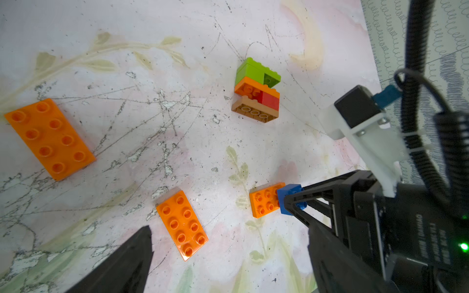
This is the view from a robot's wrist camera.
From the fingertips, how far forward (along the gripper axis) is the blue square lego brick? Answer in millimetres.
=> 113 mm.
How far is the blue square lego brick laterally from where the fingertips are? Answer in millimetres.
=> Right: 84 mm.
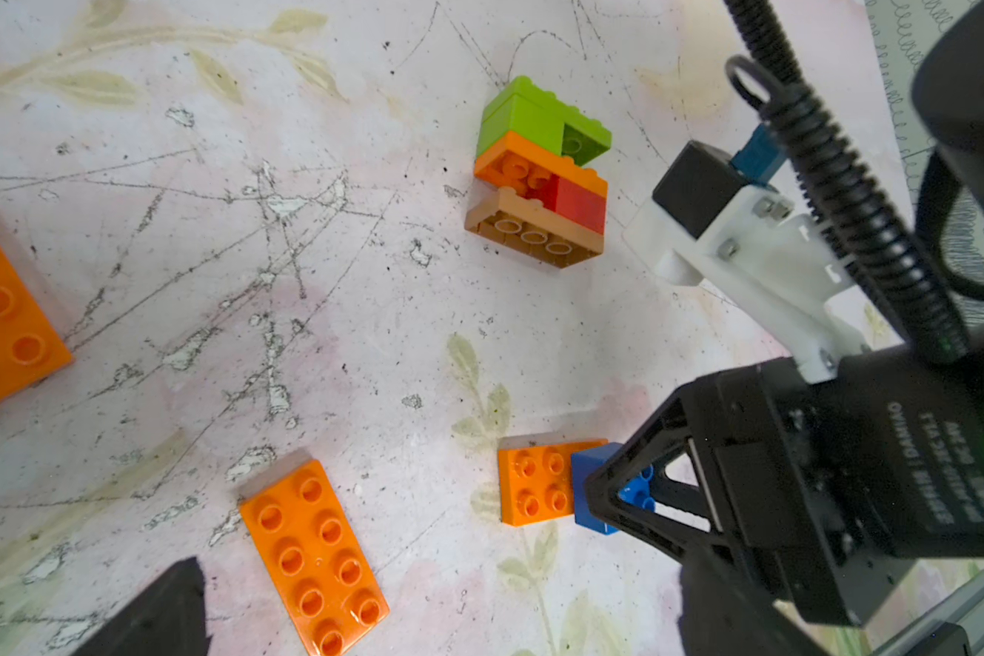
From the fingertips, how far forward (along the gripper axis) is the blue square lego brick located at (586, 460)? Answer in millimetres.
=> 118 mm.
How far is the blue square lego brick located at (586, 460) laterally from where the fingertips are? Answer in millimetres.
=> Right: 67 mm.
